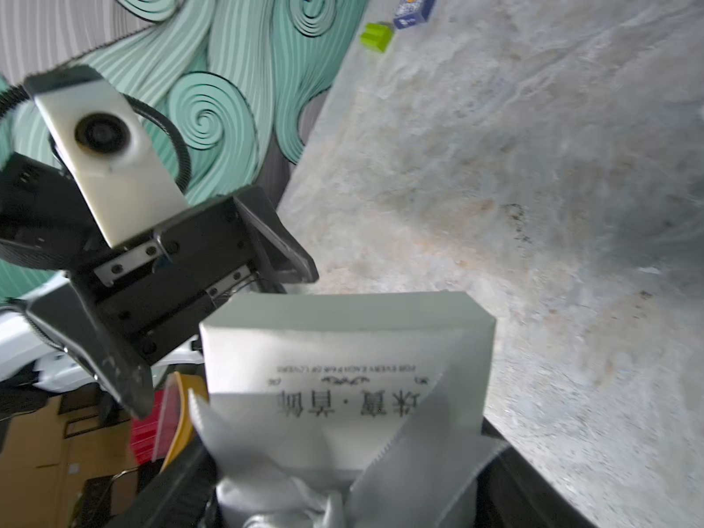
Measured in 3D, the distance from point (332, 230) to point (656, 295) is 37.7 cm.
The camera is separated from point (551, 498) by 6.3 cm.
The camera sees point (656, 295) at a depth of 21.5 cm.
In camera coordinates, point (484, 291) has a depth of 29.8 cm.
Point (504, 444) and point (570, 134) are 29.8 cm apart.
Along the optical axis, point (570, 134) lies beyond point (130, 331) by 9.7 cm.
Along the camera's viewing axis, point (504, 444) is 7.7 cm out.
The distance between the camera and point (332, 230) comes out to 49.1 cm.
